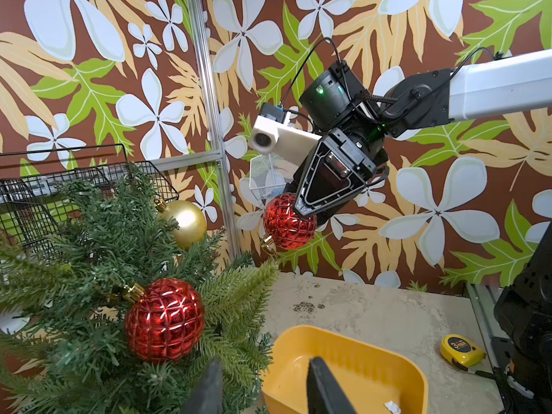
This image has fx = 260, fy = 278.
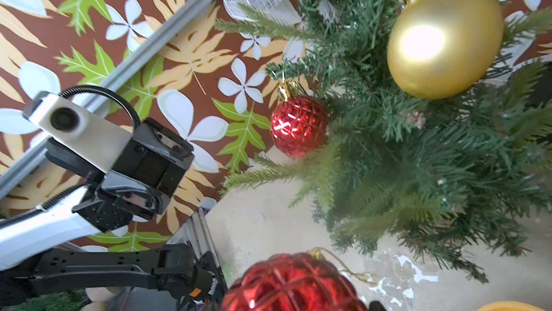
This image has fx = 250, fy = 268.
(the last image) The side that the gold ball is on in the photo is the right.
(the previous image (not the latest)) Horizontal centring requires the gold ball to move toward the right.
